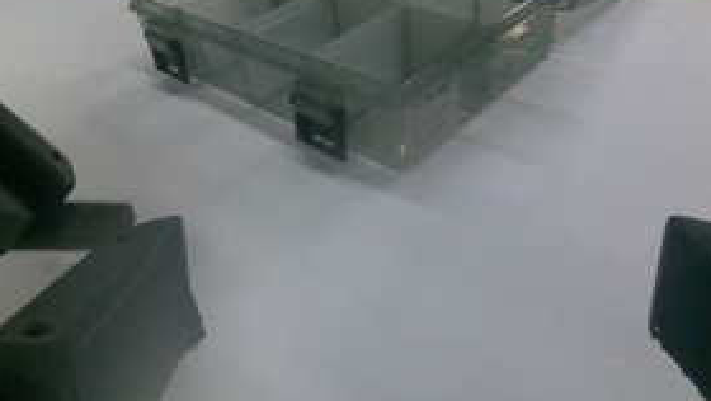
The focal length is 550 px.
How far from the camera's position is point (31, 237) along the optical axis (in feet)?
0.57

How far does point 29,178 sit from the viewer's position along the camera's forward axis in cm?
17.6

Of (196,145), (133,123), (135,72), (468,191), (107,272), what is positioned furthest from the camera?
(135,72)

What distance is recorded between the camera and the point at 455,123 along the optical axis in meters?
0.24

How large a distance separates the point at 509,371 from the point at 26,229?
0.15 metres

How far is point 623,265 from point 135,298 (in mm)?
158

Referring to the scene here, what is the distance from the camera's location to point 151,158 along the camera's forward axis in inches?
10.03

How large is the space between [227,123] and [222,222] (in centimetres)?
7.1

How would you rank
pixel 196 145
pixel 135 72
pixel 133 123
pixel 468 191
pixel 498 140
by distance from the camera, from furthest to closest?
pixel 135 72 → pixel 133 123 → pixel 196 145 → pixel 498 140 → pixel 468 191

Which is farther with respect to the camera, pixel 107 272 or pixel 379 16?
pixel 379 16

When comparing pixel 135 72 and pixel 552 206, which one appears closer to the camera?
pixel 552 206

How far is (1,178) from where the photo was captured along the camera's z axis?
0.18 meters

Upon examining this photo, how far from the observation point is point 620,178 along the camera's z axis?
210 mm

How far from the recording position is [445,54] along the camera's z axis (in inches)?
8.25

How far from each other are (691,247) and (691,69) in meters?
0.22

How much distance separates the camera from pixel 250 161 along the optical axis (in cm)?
24.5

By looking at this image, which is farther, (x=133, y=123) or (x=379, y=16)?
(x=133, y=123)

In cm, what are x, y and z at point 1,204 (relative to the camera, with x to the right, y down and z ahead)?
(-9.7, 0.1, 15.2)

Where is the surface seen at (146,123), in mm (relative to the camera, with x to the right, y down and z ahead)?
(-105, -39, 279)

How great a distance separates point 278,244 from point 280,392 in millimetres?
60

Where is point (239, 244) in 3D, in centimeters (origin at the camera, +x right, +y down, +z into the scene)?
(-4.3, 1.7, 20.7)

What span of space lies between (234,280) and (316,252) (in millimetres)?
30

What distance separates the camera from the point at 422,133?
0.22 metres
